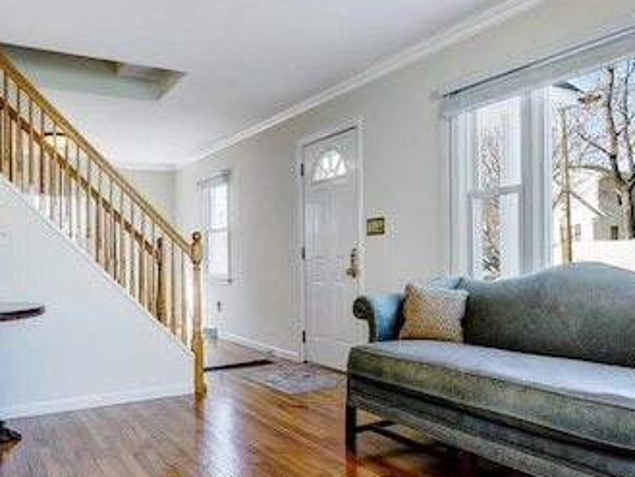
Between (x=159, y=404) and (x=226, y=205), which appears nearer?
(x=159, y=404)

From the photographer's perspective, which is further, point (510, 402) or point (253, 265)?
point (253, 265)

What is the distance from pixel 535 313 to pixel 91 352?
2.82m

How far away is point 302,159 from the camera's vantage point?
17.4 feet

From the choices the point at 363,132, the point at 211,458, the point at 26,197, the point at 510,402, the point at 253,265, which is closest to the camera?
the point at 510,402

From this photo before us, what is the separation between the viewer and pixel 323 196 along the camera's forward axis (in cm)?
502

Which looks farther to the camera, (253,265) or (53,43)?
(253,265)

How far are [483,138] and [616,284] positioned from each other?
1363mm

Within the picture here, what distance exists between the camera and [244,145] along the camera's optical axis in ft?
20.9

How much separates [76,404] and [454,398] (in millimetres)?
2618

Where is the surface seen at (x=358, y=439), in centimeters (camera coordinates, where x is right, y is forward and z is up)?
(22, 312, -111)

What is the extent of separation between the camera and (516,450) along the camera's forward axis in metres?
2.09

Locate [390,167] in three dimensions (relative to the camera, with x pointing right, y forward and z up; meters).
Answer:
(0.54, 4.18, 0.53)

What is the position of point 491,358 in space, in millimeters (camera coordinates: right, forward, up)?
(748, 2450, -516)

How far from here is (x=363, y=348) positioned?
2.84 metres

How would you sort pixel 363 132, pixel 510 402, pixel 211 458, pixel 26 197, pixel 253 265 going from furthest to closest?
1. pixel 253 265
2. pixel 363 132
3. pixel 26 197
4. pixel 211 458
5. pixel 510 402

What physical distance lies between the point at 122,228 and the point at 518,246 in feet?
9.16

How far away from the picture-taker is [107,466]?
2.68 m

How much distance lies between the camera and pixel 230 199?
6.71 metres

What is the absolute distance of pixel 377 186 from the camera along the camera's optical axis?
432cm

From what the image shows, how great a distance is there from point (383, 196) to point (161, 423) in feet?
7.27

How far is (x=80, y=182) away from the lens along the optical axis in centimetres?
389

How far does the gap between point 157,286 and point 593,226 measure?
3.18 m
